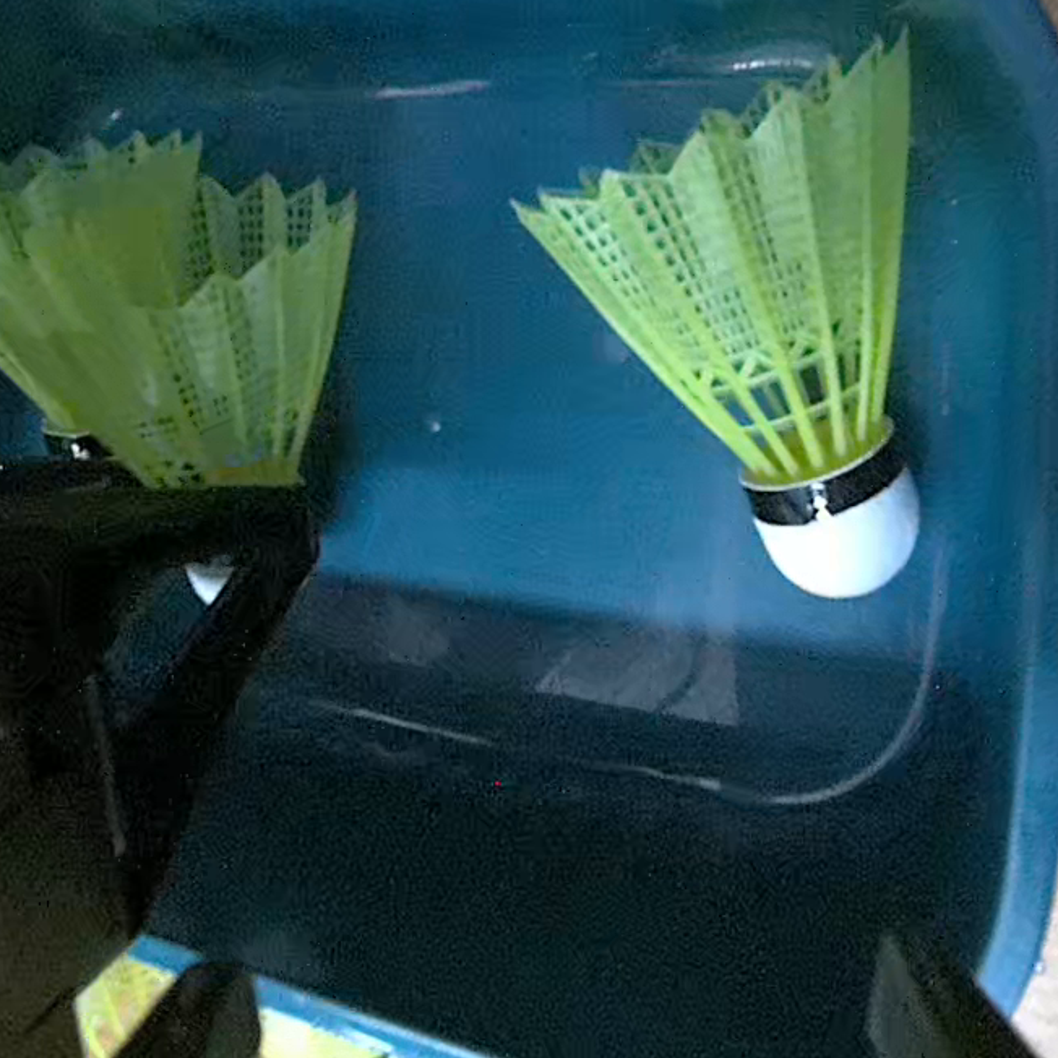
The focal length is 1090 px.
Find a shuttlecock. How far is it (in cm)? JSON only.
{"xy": [729, 250], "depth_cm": 15.3}
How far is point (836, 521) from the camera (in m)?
0.170
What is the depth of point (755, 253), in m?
0.153
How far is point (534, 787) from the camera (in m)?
0.218
